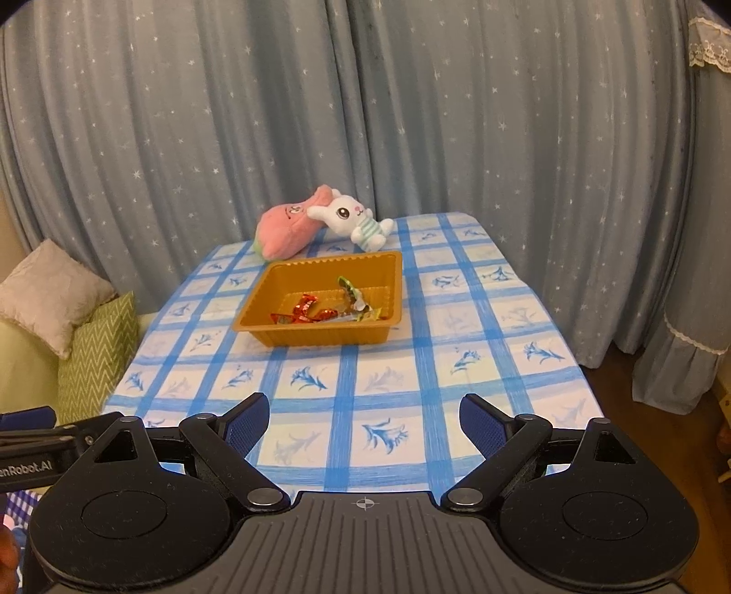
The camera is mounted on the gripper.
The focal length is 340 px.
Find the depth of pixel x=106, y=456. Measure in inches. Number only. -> 2.5
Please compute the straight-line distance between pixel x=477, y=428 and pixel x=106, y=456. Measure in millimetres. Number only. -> 116
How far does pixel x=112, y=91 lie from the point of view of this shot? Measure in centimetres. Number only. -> 68.9
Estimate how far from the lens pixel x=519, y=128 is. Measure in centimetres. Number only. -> 80.6
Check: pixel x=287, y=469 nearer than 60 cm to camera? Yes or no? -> Yes
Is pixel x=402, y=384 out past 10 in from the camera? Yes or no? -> Yes
